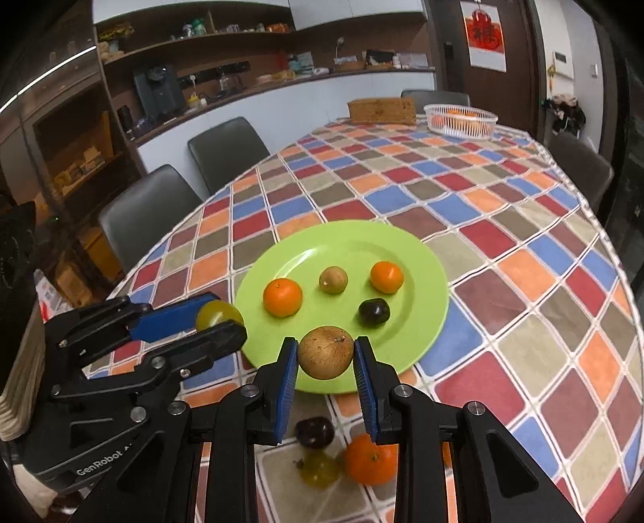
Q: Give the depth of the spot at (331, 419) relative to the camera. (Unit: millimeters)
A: ~175mm
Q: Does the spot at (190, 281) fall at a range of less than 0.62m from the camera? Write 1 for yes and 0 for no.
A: 1
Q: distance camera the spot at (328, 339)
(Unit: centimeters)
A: ~11.4cm
